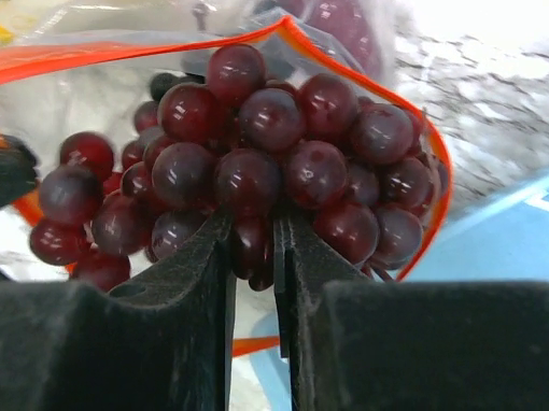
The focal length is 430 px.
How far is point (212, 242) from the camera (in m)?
0.100
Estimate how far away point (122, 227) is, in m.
0.125
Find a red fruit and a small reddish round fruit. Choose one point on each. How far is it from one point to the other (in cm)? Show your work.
Red fruit: pixel (348, 227), depth ≈ 12.1 cm
Small reddish round fruit: pixel (87, 150), depth ≈ 13.8 cm
Offset in the image plane ≈ 8.5 cm
Depth offset = 13.8 - 12.1 = 1.7 cm
Straight-line distance = sqrt(offset in the image plane^2 + depth offset^2) = sqrt(8.5^2 + 1.7^2) = 8.7 cm
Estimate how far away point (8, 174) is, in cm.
12.4
